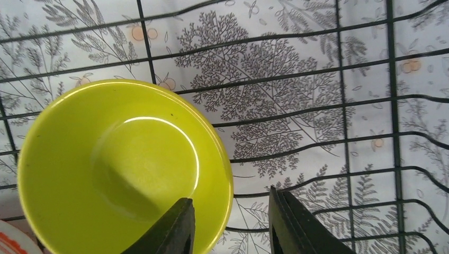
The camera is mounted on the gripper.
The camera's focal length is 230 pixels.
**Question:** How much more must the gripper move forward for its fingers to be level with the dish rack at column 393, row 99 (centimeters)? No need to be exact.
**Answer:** About 11 cm.

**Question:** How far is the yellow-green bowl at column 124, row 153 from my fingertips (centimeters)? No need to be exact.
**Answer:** About 10 cm.

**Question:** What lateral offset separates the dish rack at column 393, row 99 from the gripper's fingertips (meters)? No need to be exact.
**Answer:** Right 0.13 m.

